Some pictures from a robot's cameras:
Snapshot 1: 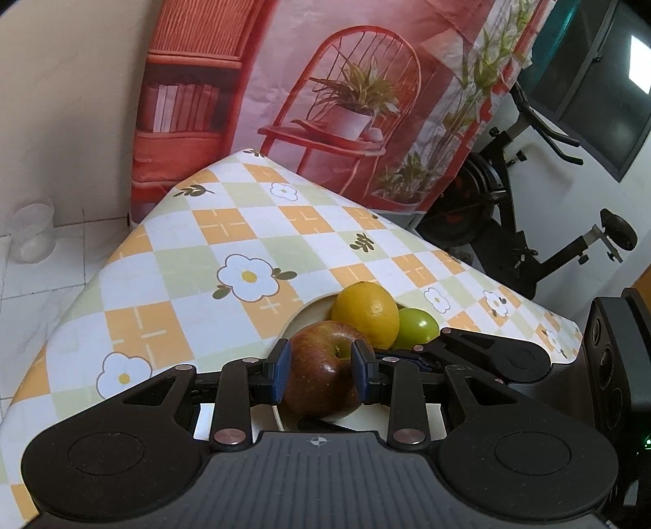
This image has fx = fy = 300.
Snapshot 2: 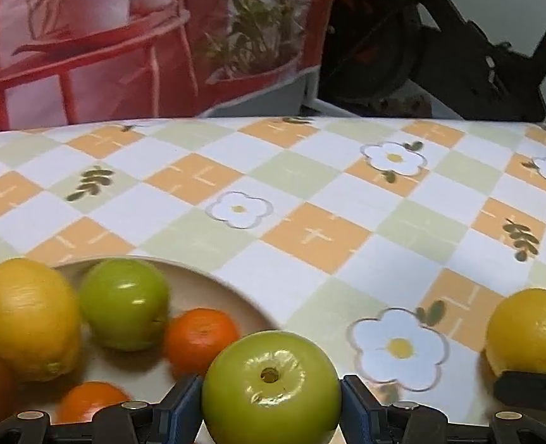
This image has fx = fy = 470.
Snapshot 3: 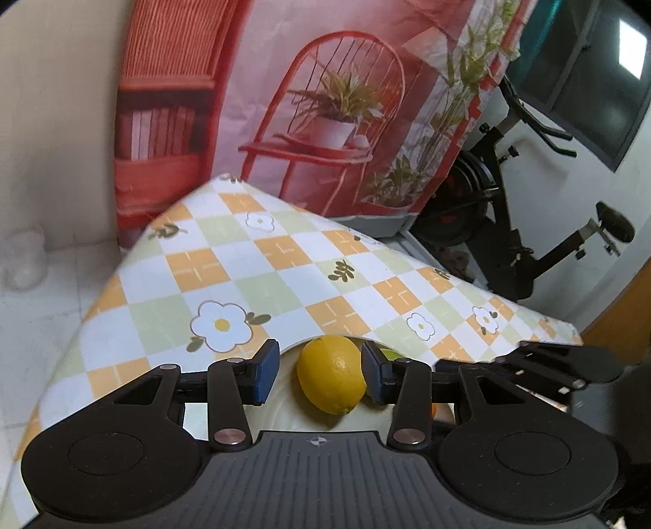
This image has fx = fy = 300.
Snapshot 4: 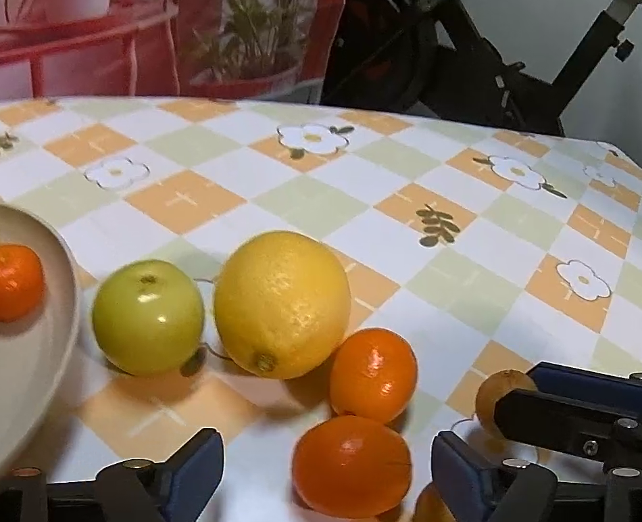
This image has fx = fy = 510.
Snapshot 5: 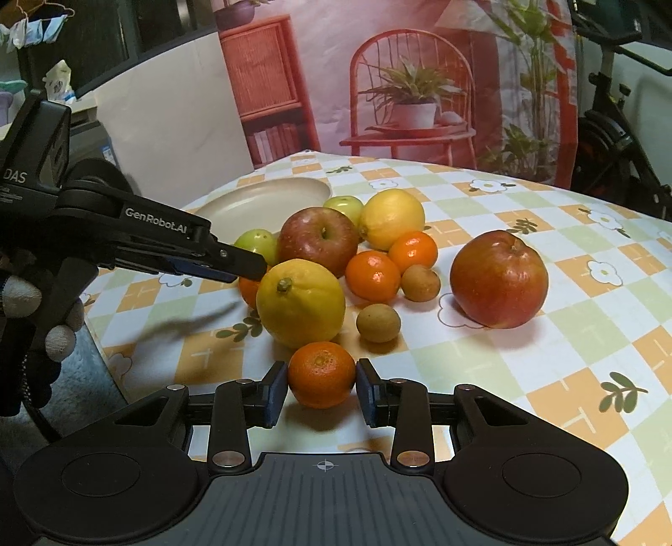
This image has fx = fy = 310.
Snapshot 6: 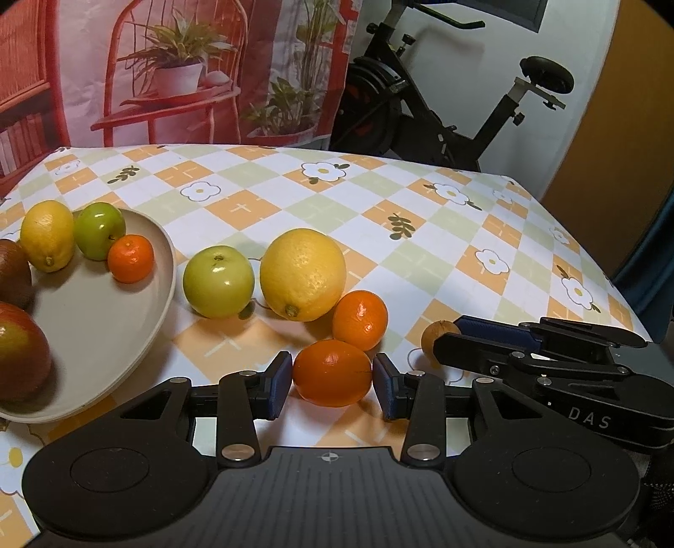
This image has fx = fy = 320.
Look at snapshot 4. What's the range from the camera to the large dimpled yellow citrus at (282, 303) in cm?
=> 18.5
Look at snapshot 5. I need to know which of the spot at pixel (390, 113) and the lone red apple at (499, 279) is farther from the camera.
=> spot at pixel (390, 113)
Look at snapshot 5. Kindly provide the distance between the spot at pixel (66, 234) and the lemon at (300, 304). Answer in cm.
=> 13.6
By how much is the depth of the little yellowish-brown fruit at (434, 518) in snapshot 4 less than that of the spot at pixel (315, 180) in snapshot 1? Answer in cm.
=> 70.3
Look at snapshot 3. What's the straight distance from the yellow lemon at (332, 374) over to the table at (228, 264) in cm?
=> 17.5
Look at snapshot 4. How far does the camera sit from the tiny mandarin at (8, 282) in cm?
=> 19.4
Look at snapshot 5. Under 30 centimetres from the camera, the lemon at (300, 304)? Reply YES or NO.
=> YES
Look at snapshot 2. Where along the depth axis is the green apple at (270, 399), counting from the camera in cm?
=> 12.9
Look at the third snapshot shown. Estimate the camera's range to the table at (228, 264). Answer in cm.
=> 32.1
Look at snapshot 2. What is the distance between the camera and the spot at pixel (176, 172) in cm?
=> 36.8
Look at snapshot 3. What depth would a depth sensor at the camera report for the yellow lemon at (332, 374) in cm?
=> 21.0
